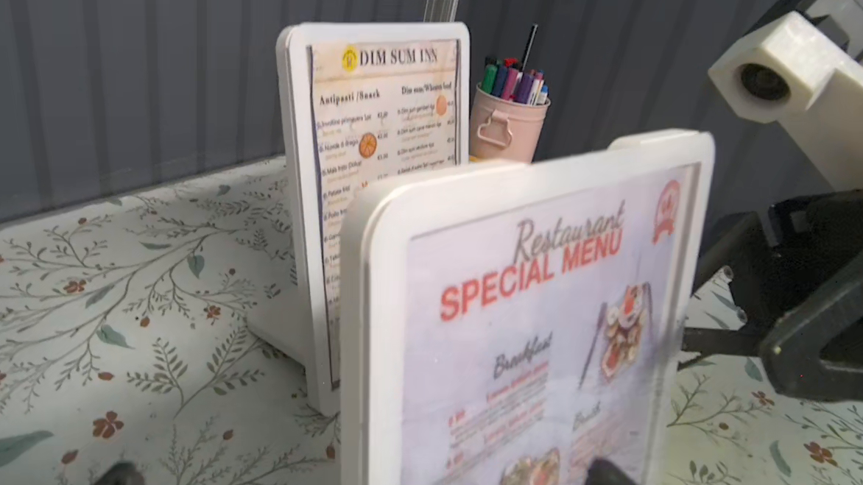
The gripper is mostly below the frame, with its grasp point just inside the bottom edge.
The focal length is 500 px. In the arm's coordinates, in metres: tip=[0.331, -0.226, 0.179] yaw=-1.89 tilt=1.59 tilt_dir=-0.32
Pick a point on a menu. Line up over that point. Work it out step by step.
Menu: pixel (543, 288)
Going straight down, the gripper lands: below the picture
Error right in the picture ≈ 0.051 m
Error up in the picture ≈ 0.053 m
Picture right, in the arm's axes = (cos(yaw), sin(yaw)) = (cos(-1.89), sin(-1.89)) = (-0.314, -0.949)
Picture up, in the arm's axes = (-sin(yaw), cos(yaw)) = (0.949, -0.314)
Move = error right × picture right + error up × picture up = 0.051 × (-0.314, -0.949) + 0.053 × (0.949, -0.314) = (0.034, -0.065) m
Target = tip + move = (0.331, -0.226) + (0.034, -0.065) = (0.365, -0.291) m
Length of the move = √(0.034² + (-0.065)²) = 0.073 m
Lined up before moving (within 0.02 m)? 0.073 ≥ 0.02, so no
